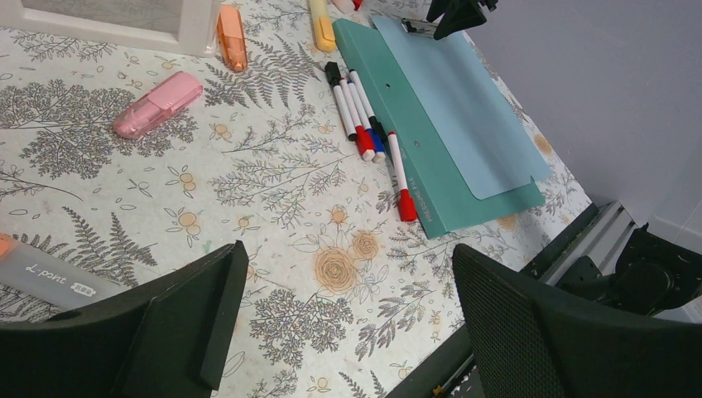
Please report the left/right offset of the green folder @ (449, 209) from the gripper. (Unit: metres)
Right 0.110m
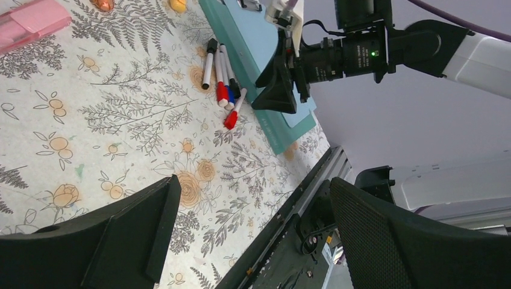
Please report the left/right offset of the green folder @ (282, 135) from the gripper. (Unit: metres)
Right 0.052m
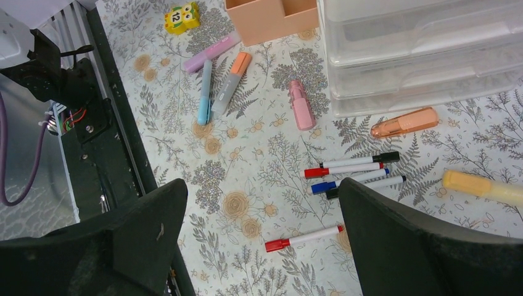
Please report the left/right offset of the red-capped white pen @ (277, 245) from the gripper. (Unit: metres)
Right 0.019m
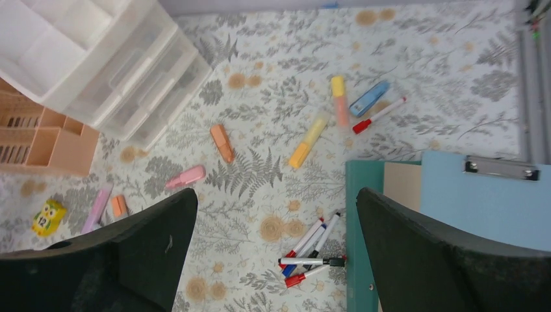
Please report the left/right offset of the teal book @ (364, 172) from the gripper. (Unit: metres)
Right 0.142m
